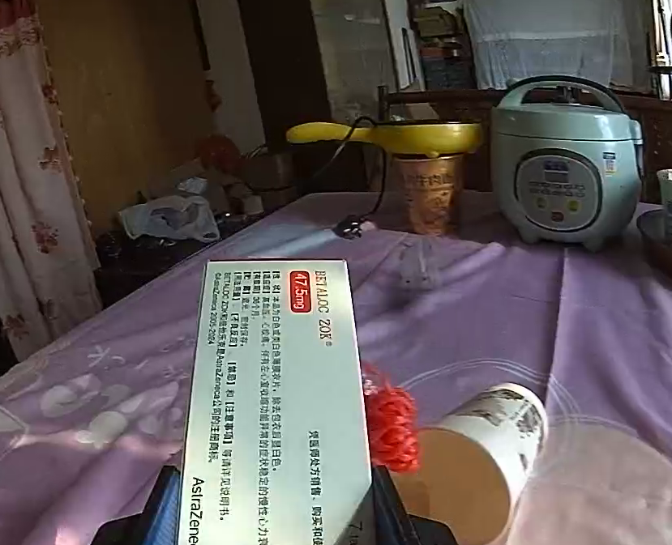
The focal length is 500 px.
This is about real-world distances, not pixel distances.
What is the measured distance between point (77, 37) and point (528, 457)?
2.299m

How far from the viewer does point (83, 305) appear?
1.908 m

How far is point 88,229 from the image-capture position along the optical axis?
1.925 m

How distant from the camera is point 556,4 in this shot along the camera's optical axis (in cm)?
407.3

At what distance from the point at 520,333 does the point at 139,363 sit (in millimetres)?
361

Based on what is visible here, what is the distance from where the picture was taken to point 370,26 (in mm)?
3051

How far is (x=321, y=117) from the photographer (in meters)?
2.499

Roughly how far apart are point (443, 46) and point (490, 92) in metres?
4.216

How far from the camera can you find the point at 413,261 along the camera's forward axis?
0.530 meters

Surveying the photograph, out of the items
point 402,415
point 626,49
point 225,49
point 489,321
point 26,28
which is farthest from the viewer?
point 626,49

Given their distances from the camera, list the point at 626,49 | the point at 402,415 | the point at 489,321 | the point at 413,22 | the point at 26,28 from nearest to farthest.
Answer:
the point at 402,415 < the point at 489,321 < the point at 26,28 < the point at 626,49 < the point at 413,22

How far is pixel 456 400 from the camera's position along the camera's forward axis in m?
0.353

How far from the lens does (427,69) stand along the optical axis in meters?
5.126

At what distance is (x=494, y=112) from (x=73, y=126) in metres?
1.837

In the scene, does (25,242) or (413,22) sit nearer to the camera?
(25,242)

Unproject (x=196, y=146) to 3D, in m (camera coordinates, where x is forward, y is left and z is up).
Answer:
(2.571, 0.730, 0.696)

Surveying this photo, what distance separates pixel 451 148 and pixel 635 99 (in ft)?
2.788

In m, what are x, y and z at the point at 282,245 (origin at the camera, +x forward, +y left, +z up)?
(0.730, 0.078, 0.040)

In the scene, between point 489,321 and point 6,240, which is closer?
point 489,321

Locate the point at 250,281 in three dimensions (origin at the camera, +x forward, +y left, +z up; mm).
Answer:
(154, 26, -3)

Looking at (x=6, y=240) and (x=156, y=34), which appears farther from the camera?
(x=156, y=34)

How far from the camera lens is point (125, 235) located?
2.051 metres

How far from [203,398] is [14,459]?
12.98 inches
